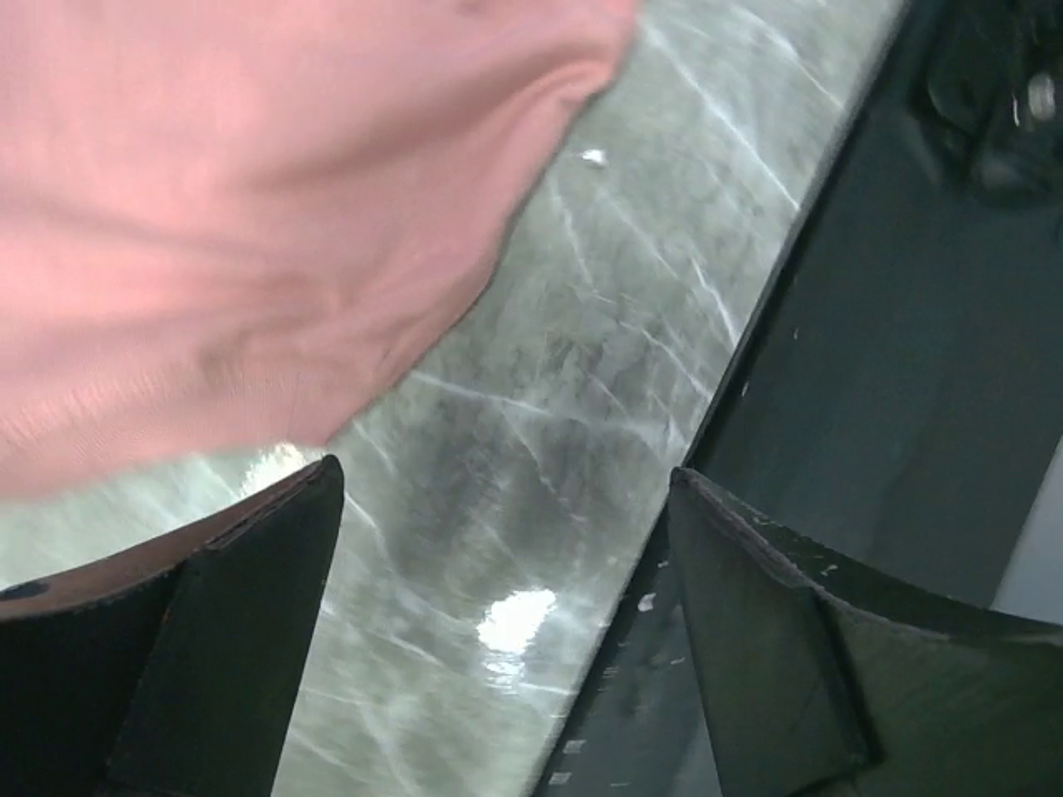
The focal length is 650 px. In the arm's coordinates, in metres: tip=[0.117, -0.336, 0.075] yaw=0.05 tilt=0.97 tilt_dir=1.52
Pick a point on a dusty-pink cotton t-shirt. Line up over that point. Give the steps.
Dusty-pink cotton t-shirt: at (259, 195)
Spot straight below the gripper: (485, 472)
Error right in the picture ≈ -0.073 m
Error up in the picture ≈ 0.087 m
Picture right, in the arm's axes = (cos(yaw), sin(yaw)) = (cos(0.05), sin(0.05)) = (0.999, 0.050)
Picture up, in the arm's axes = (-sin(yaw), cos(yaw)) = (-0.050, 0.999)
Move = error right * picture right + error up * picture up = -0.073 * (0.999, 0.050) + 0.087 * (-0.050, 0.999) = (-0.077, 0.083) m
Target = tip + move = (0.117, -0.336) + (-0.077, 0.083) = (0.040, -0.253) m
Length of the move = sqrt((-0.077)^2 + 0.083^2) = 0.113 m
Lined up already (within 0.02 m)? 0.113 >= 0.02, so no
